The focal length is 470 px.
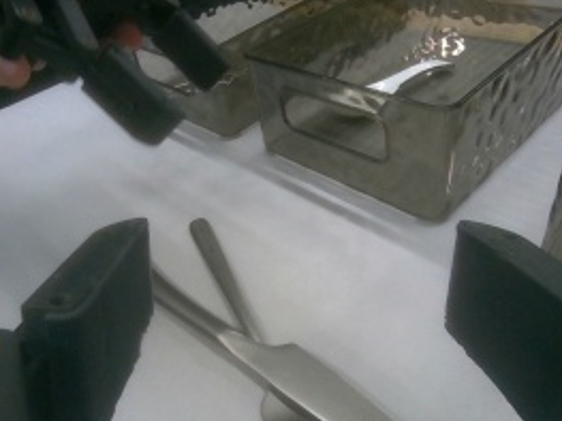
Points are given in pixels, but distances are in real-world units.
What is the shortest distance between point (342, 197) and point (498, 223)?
9.2 cm

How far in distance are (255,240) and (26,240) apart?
166 mm

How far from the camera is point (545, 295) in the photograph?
7.5 cm

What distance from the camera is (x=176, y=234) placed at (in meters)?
0.300

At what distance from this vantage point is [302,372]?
212 mm

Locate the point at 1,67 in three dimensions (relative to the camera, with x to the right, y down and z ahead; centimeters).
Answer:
(-12.7, -6.5, 20.4)

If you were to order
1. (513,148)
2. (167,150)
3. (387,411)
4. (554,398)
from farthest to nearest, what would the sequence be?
(167,150) → (513,148) → (387,411) → (554,398)

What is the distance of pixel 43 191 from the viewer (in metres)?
0.363

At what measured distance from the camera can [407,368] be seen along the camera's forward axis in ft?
0.685

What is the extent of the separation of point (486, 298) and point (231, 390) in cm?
15.2

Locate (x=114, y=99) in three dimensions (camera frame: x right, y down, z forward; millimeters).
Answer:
(-67, -45, 184)

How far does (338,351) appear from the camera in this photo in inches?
8.66

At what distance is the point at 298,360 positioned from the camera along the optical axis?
21.8cm

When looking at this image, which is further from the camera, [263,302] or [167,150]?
[167,150]

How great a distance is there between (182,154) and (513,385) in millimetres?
323

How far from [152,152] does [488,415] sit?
0.299 metres

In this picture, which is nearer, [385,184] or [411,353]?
[411,353]

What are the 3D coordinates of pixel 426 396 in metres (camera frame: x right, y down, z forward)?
(0.061, 0.079, 0.198)

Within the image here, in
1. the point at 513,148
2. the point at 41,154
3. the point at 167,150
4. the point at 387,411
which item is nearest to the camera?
the point at 387,411

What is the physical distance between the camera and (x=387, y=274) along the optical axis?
0.823ft

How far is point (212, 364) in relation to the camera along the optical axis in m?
0.223

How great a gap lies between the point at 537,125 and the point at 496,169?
5.1cm

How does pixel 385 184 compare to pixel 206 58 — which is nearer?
pixel 206 58
